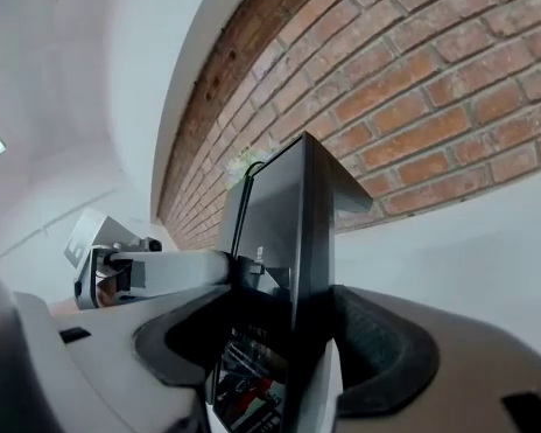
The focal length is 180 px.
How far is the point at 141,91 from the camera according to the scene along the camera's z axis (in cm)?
61.1

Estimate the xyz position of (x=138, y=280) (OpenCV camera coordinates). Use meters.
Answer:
(-0.096, 0.048, 0.110)

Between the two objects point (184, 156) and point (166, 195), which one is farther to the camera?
point (166, 195)

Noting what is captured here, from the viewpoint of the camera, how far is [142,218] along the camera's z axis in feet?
7.747

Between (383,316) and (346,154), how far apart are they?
37.9cm

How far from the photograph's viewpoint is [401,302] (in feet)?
0.236

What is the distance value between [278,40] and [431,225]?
55.0 centimetres

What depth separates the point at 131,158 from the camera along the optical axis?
1339 millimetres

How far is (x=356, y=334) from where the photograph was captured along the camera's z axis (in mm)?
77

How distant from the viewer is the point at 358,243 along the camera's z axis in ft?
1.290

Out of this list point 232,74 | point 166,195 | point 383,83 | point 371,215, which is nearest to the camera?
point 383,83

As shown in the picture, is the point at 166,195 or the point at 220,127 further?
the point at 166,195

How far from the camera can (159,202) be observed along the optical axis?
179.4 centimetres

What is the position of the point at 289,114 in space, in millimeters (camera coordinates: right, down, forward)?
(48, -262, 409)

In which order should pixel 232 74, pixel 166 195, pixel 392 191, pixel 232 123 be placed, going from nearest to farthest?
pixel 392 191, pixel 232 74, pixel 232 123, pixel 166 195

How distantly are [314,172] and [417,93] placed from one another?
0.326 metres

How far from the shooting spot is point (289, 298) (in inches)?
3.62

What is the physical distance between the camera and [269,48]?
1.107ft

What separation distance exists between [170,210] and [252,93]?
1605 millimetres

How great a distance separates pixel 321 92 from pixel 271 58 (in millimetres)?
172

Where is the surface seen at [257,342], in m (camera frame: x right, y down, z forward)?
(-0.009, 0.080, 0.101)

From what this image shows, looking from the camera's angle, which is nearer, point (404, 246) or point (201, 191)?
point (404, 246)

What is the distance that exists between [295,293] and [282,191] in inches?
2.44
